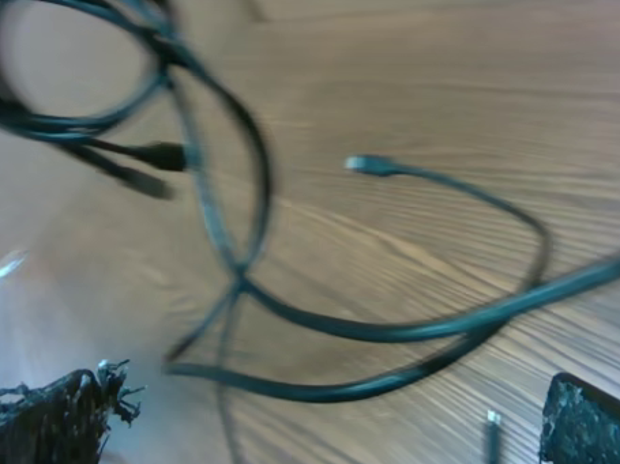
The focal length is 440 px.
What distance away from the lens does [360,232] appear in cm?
44.3

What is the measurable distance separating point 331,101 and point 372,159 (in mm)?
168

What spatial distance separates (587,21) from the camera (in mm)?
458

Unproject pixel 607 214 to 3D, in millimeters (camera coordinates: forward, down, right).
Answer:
(322, -13, 225)

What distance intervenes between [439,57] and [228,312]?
0.407 m

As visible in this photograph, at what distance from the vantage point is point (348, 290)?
407 millimetres

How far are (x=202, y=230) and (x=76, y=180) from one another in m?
0.456

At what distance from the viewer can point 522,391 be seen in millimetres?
281

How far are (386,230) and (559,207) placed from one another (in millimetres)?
151

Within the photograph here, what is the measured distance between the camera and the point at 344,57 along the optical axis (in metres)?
0.691

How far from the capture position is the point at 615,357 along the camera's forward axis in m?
0.265

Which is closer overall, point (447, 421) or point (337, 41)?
point (447, 421)

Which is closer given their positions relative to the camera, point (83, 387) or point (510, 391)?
point (83, 387)

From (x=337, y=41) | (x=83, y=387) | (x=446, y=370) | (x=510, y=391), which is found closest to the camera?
(x=83, y=387)

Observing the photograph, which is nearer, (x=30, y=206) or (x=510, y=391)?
(x=510, y=391)

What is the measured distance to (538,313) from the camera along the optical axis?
1.000ft

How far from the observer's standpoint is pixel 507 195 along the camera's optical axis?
37.9cm

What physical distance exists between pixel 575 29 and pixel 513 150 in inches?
7.15

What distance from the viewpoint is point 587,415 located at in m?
0.078

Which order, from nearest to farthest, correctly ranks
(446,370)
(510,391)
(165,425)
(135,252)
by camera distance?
(510,391)
(446,370)
(165,425)
(135,252)

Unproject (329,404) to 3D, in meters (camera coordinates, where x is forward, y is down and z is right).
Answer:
(0.347, 0.136, 0.015)

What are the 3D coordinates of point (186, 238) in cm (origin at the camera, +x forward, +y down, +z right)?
(60.2, 0.9, -16.5)

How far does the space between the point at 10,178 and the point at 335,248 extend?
2.295 feet
